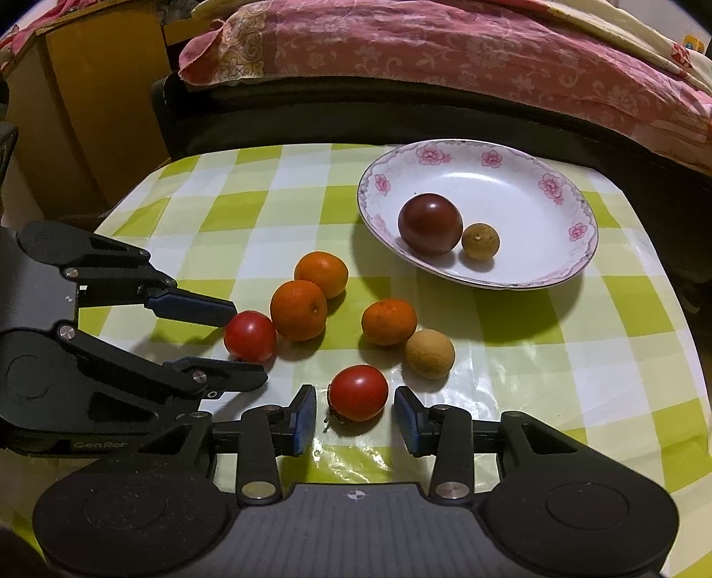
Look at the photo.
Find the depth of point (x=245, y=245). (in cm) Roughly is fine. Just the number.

25

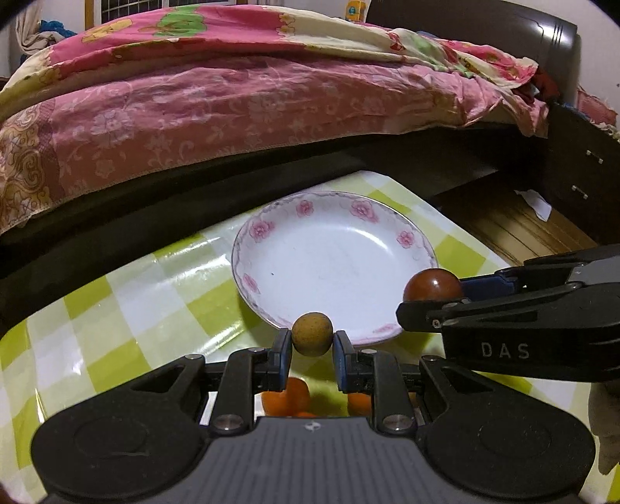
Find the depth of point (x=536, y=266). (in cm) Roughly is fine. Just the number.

13

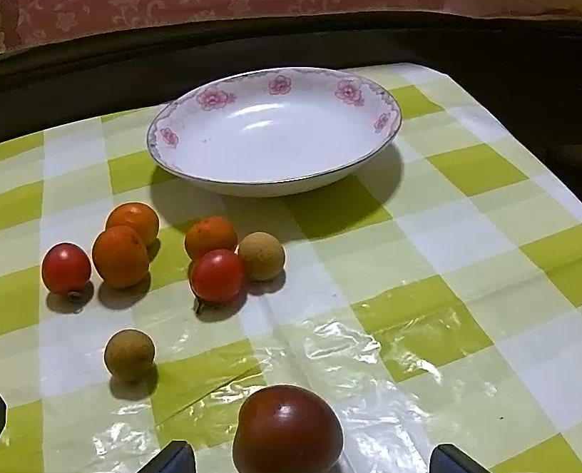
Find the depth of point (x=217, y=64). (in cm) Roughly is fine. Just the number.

48

